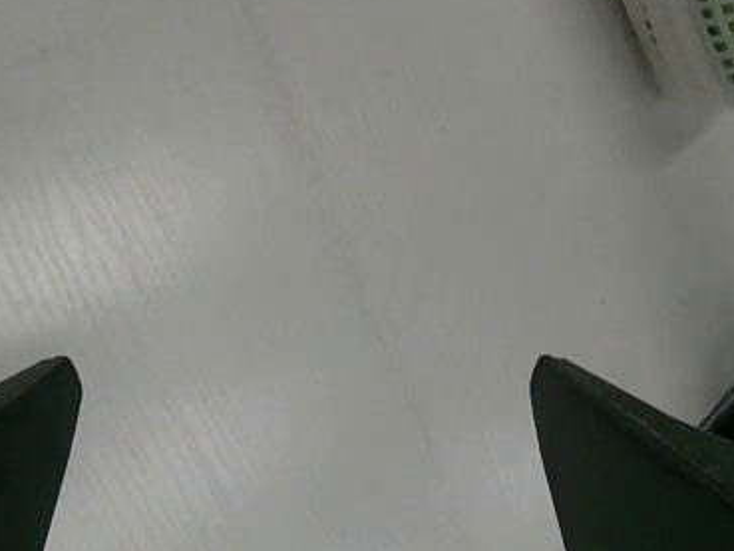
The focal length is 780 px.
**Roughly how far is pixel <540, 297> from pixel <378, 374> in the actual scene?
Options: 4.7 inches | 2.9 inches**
4.7 inches

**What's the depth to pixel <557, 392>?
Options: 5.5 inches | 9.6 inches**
5.5 inches

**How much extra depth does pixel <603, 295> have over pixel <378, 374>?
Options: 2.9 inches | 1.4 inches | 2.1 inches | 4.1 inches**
4.1 inches

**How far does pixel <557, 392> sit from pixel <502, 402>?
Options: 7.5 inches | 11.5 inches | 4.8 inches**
11.5 inches

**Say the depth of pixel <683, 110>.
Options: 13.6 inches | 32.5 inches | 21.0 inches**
21.0 inches

